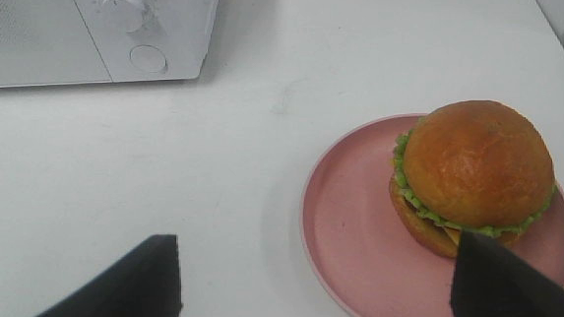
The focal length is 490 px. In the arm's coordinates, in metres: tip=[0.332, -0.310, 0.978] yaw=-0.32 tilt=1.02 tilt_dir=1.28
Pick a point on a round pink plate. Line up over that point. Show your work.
Round pink plate: pixel (359, 231)
Going straight down, the gripper lands: below the picture
Gap right in the picture ≈ 0.032 m
Gap up in the picture ≈ 0.141 m
Picture right, in the arm's axes = (cos(yaw), sin(yaw)) = (cos(-0.32), sin(-0.32)) = (0.949, -0.315)
Picture up, in the arm's axes = (-sin(yaw), cos(yaw)) = (0.315, 0.949)
Move = gap right × picture right + gap up × picture up = 0.032 × (0.949, -0.315) + 0.141 × (0.315, 0.949) = (0.075, 0.124) m
New position = tip + move = (0.332, -0.310) + (0.075, 0.124) = (0.407, -0.186) m
Distance to move = √(0.075² + 0.124²) = 0.145 m
Lined up before the move (within 0.02 m)? 0.145 ≥ 0.02, so no
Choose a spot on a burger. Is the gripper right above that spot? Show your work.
Burger: pixel (474, 176)
Going straight down, the gripper lands: below the picture
Gap right in the picture ≈ 0.101 m
Gap up in the picture ≈ 0.128 m
Picture right, in the arm's axes = (cos(yaw), sin(yaw)) = (cos(-0.32), sin(-0.32)) = (0.949, -0.315)
Picture up, in the arm's axes = (-sin(yaw), cos(yaw)) = (0.315, 0.949)
Move = gap right × picture right + gap up × picture up = 0.101 × (0.949, -0.315) + 0.128 × (0.315, 0.949) = (0.136, 0.090) m
New position = tip + move = (0.332, -0.310) + (0.136, 0.090) = (0.468, -0.220) m
Distance to move = √(0.136² + 0.090²) = 0.163 m
Lined up (within 0.02 m)? 0.163 ≥ 0.02, so no
